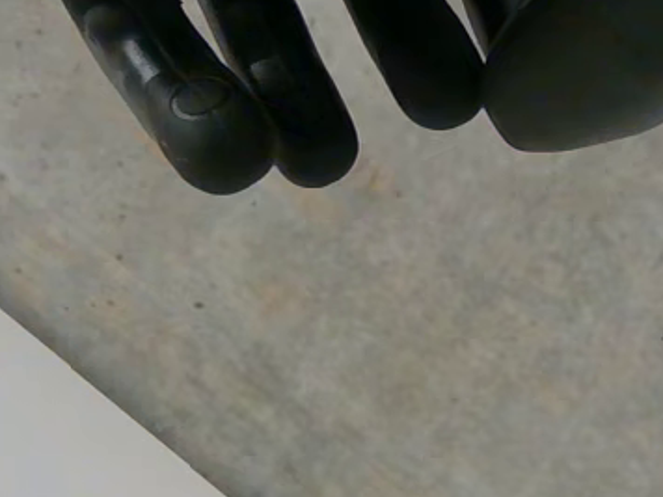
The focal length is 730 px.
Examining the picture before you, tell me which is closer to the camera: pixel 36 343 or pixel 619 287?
pixel 619 287

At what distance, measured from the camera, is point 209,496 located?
697 millimetres

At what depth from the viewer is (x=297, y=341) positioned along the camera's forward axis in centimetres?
70.6

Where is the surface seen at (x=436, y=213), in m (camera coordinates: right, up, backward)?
(0.099, 0.033, -0.678)

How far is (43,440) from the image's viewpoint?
638mm

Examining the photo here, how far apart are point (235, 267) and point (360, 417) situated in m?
0.18

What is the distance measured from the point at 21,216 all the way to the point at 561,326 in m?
0.54

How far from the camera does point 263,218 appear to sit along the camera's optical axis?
0.71 meters

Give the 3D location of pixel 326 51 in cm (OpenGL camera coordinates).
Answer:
(-0.4, 19.1, -70.3)

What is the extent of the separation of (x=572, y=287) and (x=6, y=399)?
1.621 feet

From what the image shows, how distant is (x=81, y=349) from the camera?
0.75m

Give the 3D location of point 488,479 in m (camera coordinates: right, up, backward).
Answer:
(0.144, -0.209, -0.666)

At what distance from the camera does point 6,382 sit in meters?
0.67

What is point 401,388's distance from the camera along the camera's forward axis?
684mm

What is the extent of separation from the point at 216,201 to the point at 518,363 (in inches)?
12.76

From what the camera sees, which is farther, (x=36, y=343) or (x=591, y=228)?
(x=36, y=343)

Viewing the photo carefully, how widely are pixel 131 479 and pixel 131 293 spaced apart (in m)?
0.18

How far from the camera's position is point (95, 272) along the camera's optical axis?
750 mm

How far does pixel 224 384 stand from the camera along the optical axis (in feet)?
2.36

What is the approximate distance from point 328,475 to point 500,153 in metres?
0.34
